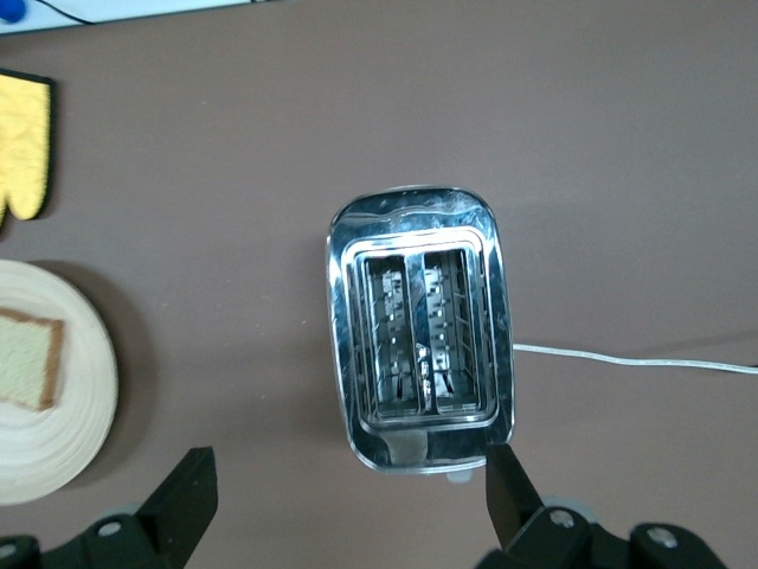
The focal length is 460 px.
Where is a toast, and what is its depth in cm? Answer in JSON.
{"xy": [30, 357], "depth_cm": 58.1}
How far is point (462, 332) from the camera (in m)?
0.416
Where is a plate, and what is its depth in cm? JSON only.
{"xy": [59, 451], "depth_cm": 57.8}
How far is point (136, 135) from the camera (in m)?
0.582
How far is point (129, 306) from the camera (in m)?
0.589
